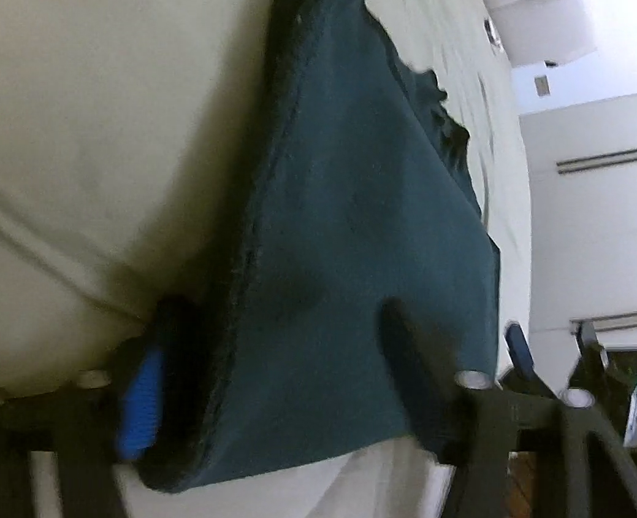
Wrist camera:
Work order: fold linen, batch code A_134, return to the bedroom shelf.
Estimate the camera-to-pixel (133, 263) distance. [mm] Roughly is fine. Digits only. 96
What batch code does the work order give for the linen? A_134
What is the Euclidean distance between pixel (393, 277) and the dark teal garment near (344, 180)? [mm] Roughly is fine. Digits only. 65
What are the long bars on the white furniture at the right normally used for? They are normally pulled to open drawers or doors.
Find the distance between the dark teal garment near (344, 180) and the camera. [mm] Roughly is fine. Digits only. 171
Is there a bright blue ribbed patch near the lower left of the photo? Yes, there is.
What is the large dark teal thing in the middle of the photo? It is a piece of soft cloth, possibly a garment.
